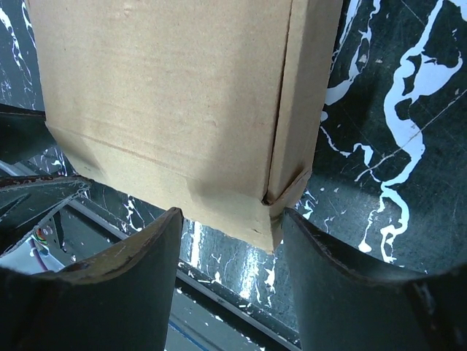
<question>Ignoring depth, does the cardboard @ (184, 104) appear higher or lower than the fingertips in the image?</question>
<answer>In the image, the cardboard @ (184, 104) appears higher than the fingertips.</answer>
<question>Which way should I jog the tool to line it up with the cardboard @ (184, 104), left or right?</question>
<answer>Looks like left.</answer>
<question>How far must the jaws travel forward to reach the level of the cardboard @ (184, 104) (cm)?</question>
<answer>The cardboard @ (184, 104): 3.1 cm.</answer>
